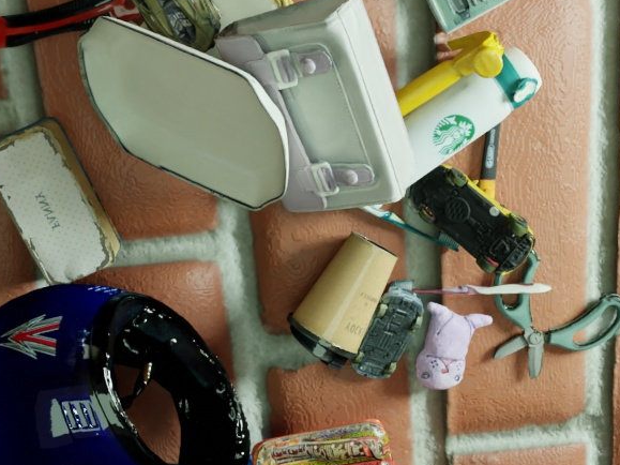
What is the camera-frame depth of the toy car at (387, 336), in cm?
115.5
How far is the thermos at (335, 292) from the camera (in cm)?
111.4
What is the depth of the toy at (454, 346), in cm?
116.6
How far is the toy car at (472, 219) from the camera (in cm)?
110.3
